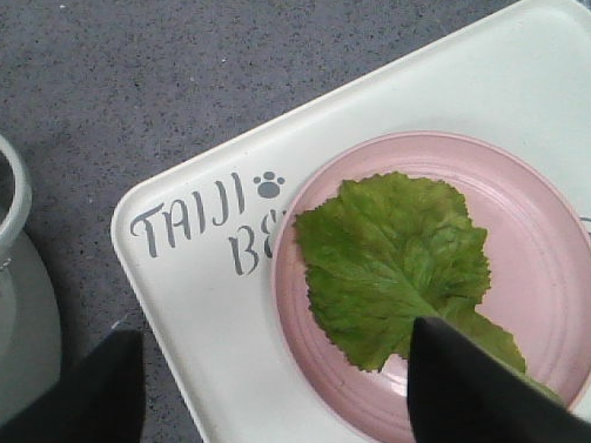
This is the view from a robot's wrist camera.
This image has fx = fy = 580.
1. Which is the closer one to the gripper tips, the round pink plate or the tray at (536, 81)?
The round pink plate.
